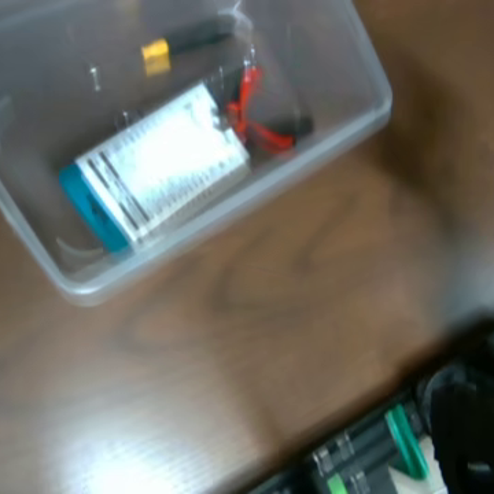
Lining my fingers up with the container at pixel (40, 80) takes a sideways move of six inches left.
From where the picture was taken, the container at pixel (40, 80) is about fifteen inches away.
